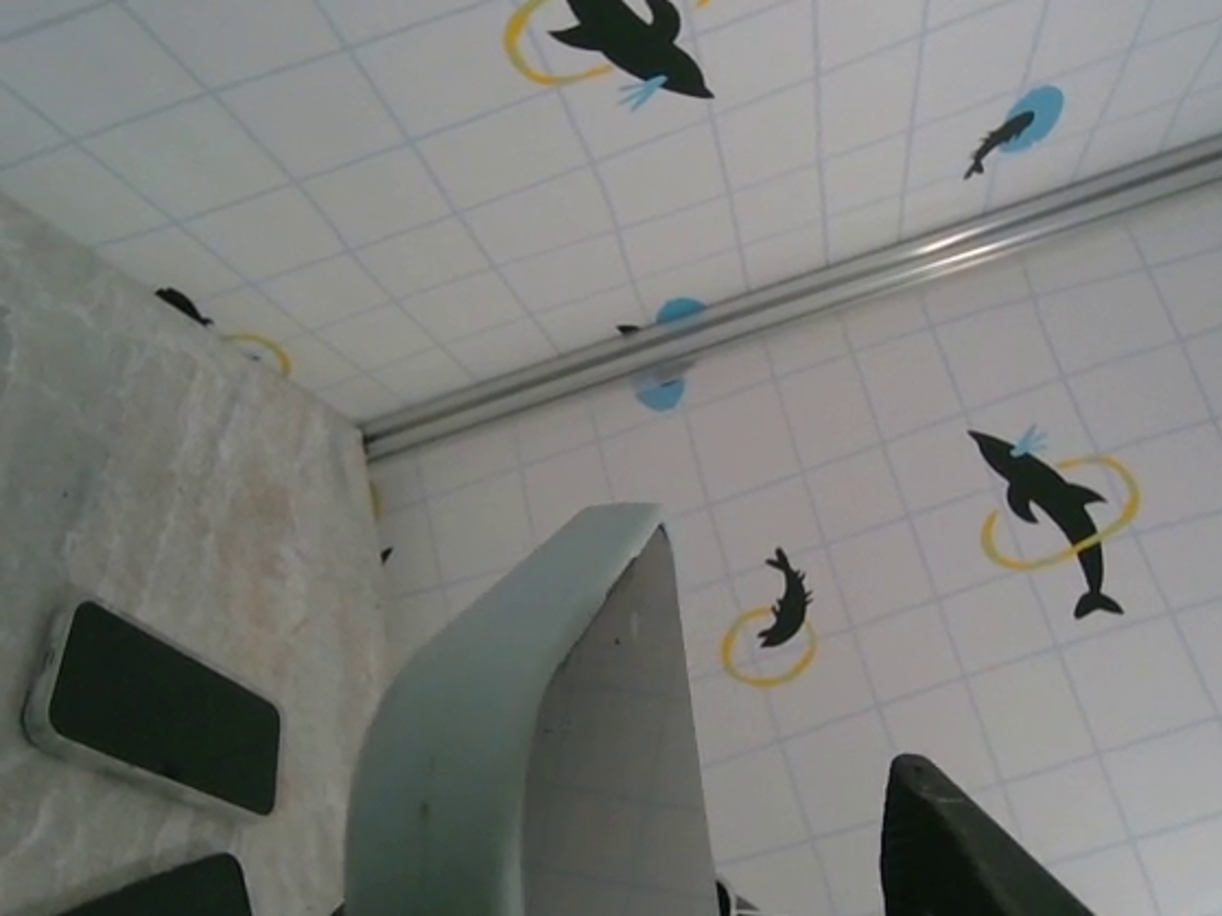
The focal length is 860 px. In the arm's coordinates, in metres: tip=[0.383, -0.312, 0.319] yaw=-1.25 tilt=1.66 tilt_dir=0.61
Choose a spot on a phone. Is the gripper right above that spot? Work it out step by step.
Phone: at (123, 702)
Going straight down, the gripper lands: left of the picture
Error right in the picture ≈ 0.016 m
Error up in the picture ≈ 0.284 m
Picture right, in the arm's axes = (cos(yaw), sin(yaw)) = (cos(-1.25), sin(-1.25)) = (0.315, -0.949)
Picture up, in the arm's axes = (-sin(yaw), cos(yaw)) = (0.949, 0.315)
Move = error right × picture right + error up × picture up = 0.016 × (0.315, -0.949) + 0.284 × (0.949, 0.315) = (0.275, 0.074) m
Target = tip + move = (0.383, -0.312) + (0.275, 0.074) = (0.658, -0.238) m
Length of the move = √(0.275² + 0.074²) = 0.285 m
Lined up (within 0.02 m)? 0.285 ≥ 0.02, so no
